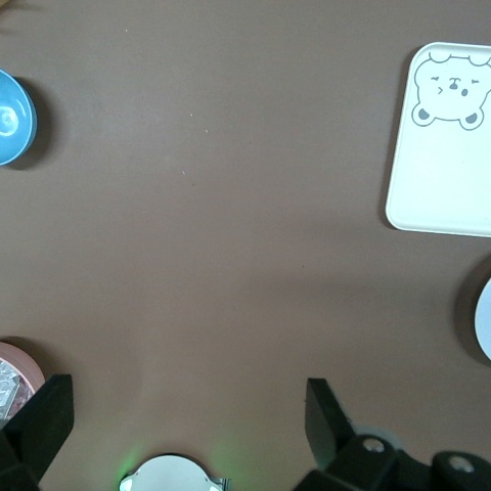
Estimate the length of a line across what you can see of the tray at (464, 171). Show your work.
Physical size ≈ 26.9 cm
Edge pixels: (461, 234), (475, 45)
Size in pixels = √((475 - 461)² + (234 - 45)²) = 190 px
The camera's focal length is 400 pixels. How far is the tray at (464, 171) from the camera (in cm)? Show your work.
Distance = focal length × physical size / size in pixels = 400 × 26.9 / 190 = 56.6 cm
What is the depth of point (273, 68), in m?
0.569
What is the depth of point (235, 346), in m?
0.663
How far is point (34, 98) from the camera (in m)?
0.587
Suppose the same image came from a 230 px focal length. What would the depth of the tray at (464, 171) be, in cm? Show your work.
Distance = focal length × physical size / size in pixels = 230 × 26.9 / 190 = 32.6 cm
